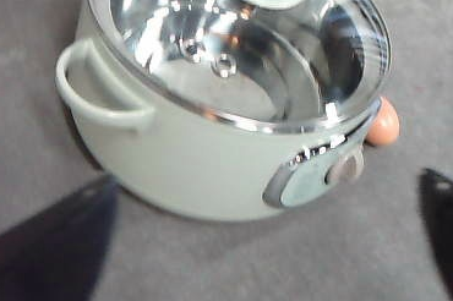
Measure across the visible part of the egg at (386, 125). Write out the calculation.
Real size ≈ 4.1 cm
Edges: (379, 145), (393, 107)
Apparent size = √((393 − 379)² + (145 − 107)²) = 40 px
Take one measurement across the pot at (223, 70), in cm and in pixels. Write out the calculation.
Real size ≈ 22.2 cm
Edges: (78, 21), (374, 116)
Apparent size = √((374 − 78)² + (116 − 21)²) = 311 px
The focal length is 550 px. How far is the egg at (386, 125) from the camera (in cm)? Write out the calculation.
Distance = focal length × real size / apparent size = 550 × 4.1 / 40 = 56.4 cm
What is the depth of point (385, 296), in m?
0.451
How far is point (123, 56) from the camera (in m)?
0.348
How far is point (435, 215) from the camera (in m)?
0.121
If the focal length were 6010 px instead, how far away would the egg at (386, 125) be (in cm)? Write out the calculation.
Distance = focal length × real size / apparent size = 6010 × 4.1 / 40 = 616.0 cm
